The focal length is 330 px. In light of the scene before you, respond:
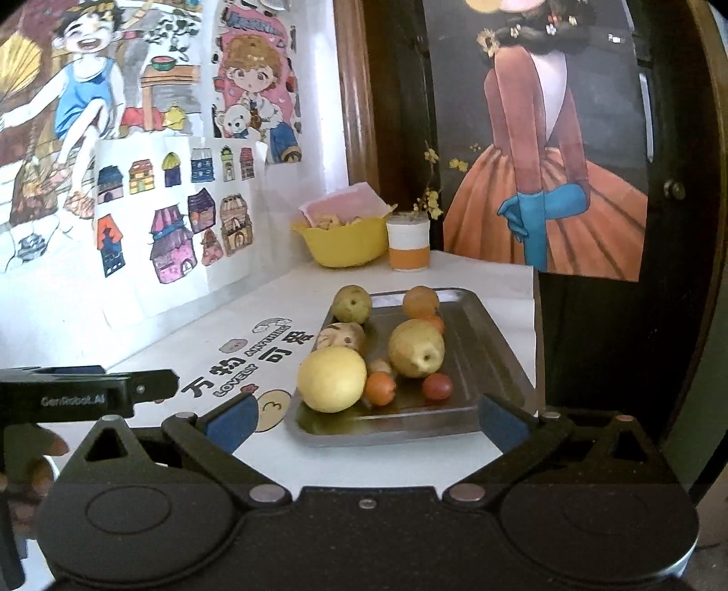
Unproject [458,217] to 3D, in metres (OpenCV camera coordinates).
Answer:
(0.257, -0.271, 0.914)

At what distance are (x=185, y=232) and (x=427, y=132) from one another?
0.705 meters

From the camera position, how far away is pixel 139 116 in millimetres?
343

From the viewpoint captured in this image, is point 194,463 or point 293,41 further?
point 293,41

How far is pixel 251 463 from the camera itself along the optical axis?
234 millimetres

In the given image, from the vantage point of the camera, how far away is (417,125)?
0.849m

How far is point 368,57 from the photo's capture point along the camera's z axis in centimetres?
63.6

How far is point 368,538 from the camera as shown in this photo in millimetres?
45

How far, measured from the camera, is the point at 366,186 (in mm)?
703

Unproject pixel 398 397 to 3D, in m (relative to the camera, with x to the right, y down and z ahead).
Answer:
(0.027, 0.074, 0.296)

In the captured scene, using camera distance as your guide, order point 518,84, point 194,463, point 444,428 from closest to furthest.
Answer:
point 194,463
point 444,428
point 518,84

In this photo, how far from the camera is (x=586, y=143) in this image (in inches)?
26.17

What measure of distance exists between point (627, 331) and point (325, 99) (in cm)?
105.5

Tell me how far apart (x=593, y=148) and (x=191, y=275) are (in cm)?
95.3

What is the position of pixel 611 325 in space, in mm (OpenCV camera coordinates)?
(720, 34, 817)

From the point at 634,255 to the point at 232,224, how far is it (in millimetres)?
986

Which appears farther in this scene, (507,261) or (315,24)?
(507,261)

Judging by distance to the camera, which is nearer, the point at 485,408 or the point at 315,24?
the point at 485,408

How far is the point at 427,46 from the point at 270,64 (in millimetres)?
473

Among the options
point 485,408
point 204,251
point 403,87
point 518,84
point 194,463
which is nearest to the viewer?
point 194,463

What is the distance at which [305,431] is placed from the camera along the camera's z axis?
25.2cm

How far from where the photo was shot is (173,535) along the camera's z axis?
0.039 m

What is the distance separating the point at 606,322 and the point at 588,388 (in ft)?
0.779
